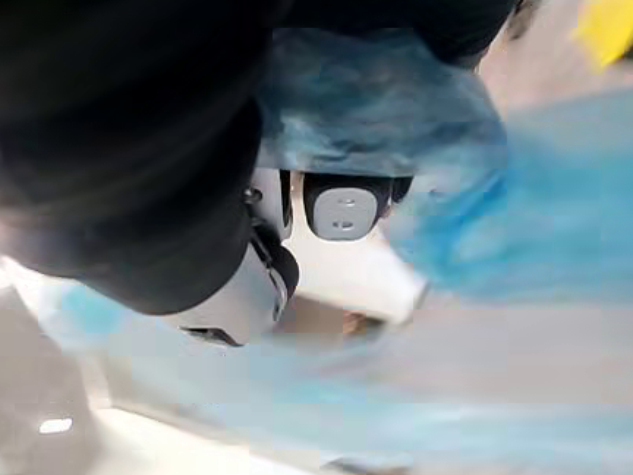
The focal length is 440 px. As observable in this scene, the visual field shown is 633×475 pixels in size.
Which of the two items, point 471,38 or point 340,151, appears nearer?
point 471,38

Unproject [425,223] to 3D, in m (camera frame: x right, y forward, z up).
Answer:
(0.030, 0.124, 0.004)

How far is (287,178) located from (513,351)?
0.303ft

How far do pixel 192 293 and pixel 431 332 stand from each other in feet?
0.31

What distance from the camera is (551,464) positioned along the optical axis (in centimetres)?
14.9

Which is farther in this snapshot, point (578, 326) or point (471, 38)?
point (578, 326)

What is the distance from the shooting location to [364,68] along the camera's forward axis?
75 mm

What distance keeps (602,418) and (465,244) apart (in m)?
0.07

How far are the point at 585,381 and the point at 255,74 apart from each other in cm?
13.8

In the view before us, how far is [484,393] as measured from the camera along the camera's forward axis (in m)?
0.15

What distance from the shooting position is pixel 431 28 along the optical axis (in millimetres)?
68

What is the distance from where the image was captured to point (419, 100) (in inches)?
3.08

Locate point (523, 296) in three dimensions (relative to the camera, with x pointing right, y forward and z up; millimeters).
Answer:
(64, 140, -18)

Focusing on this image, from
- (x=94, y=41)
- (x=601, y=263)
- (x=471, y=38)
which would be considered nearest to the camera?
(x=94, y=41)

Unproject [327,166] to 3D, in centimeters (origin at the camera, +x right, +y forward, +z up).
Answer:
(0.2, 9.9, 1.6)

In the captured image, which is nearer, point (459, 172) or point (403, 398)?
point (459, 172)

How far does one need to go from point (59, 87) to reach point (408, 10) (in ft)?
0.16

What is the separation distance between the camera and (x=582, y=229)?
128 mm

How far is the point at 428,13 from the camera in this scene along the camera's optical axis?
65 millimetres

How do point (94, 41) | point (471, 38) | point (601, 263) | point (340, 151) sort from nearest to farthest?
1. point (94, 41)
2. point (471, 38)
3. point (340, 151)
4. point (601, 263)

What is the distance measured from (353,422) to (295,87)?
14.3 centimetres

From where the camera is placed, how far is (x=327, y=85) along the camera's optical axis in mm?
79

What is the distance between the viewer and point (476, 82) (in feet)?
0.26
